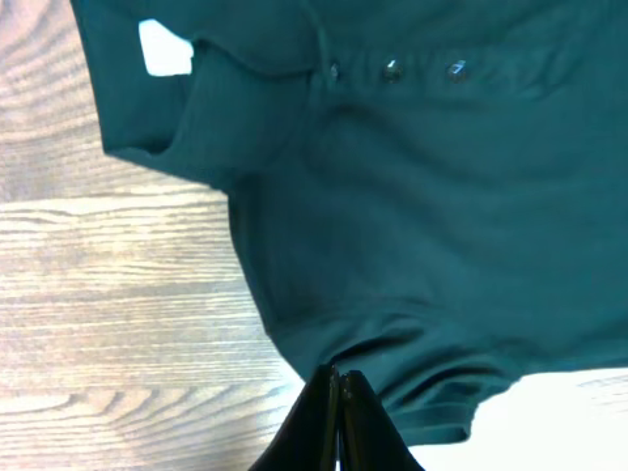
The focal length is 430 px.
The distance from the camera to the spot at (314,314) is 0.307 metres.
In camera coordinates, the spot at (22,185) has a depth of 0.297 metres.
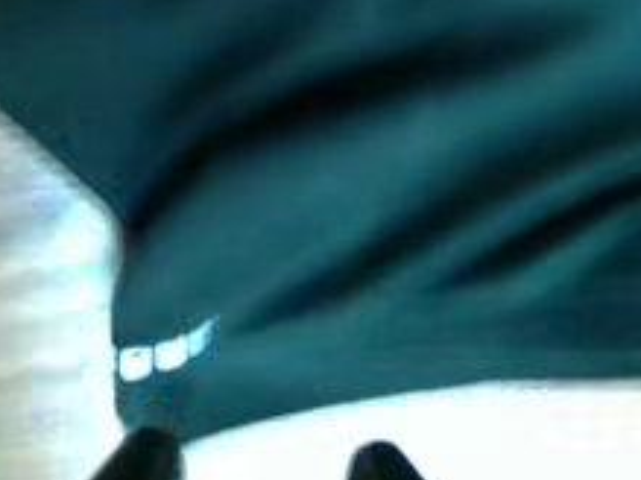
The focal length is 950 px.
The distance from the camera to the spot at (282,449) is 0.271 metres.
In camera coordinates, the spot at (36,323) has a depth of 0.225 metres.
